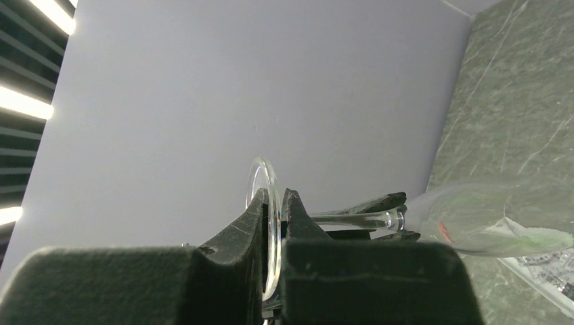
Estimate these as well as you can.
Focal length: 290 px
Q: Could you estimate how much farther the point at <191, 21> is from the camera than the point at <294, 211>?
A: 52.1 cm farther.
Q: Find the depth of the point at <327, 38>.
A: Roughly 69.3 cm.
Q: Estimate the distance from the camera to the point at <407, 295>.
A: Approximately 3.0 cm.
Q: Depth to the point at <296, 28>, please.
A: 67.7 cm from the camera.
